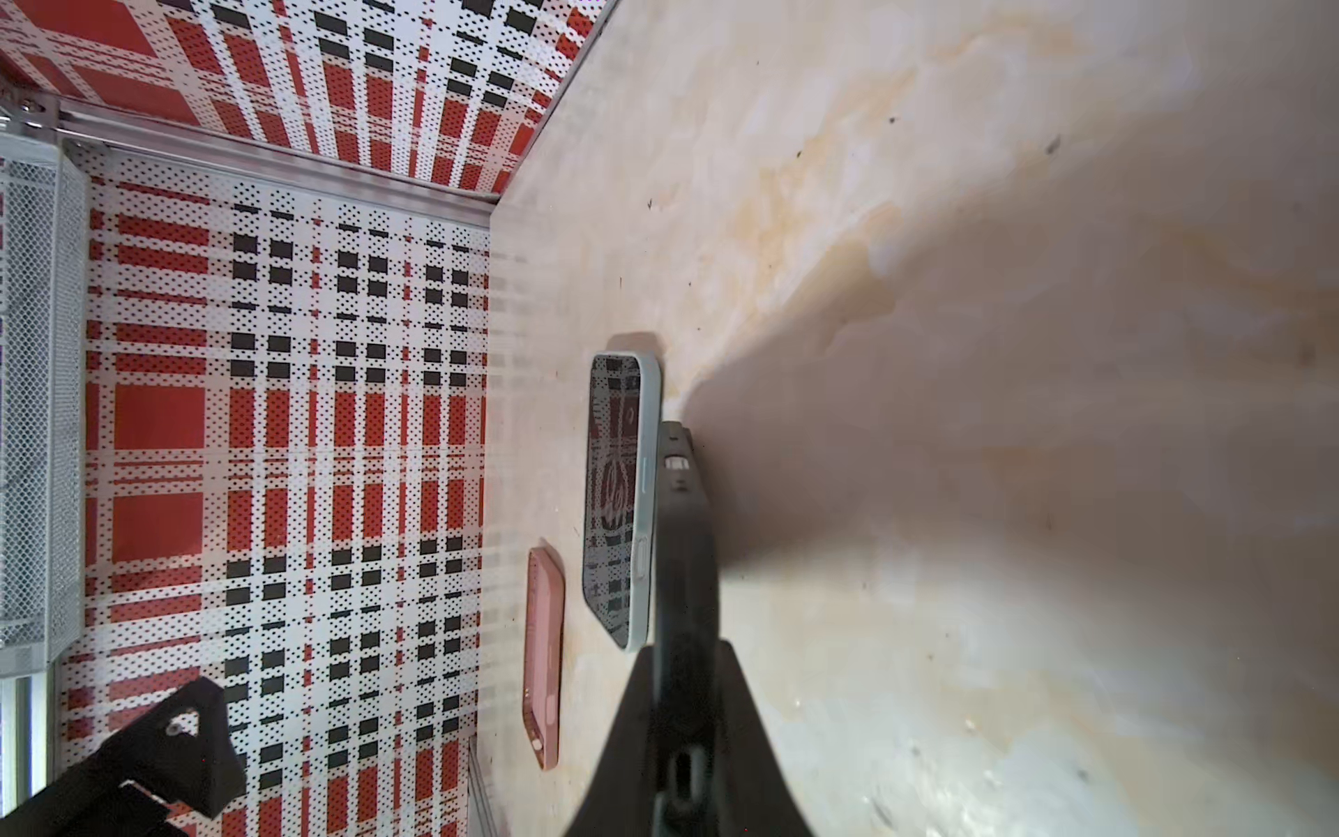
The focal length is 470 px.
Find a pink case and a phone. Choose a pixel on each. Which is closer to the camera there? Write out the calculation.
Pink case: pixel (541, 681), depth ~ 36.9 cm
Phone: pixel (621, 428), depth ~ 24.9 cm
Compare the depths: 24.9 < 36.9
Closer to the camera: phone
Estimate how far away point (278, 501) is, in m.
0.585
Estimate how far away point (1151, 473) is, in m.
0.086
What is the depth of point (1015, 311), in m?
0.105
